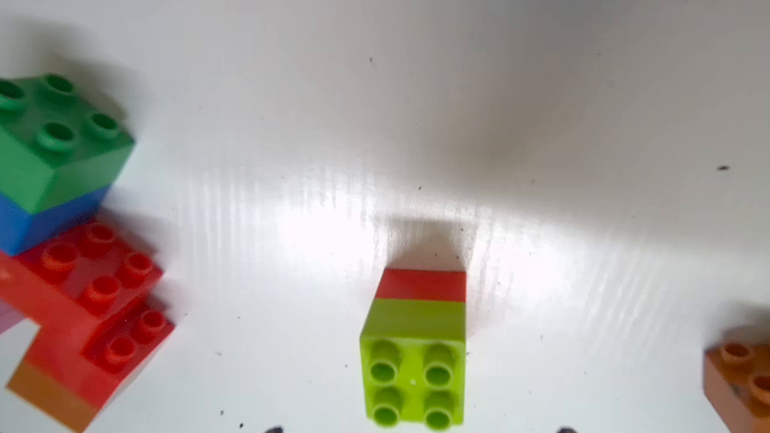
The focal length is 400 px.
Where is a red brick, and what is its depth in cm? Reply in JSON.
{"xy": [421, 283], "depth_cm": 14.3}
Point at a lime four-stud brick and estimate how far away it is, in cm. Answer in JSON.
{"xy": [414, 368], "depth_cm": 12.2}
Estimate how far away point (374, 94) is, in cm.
12.9
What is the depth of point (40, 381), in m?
0.149
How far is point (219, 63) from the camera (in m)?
0.129
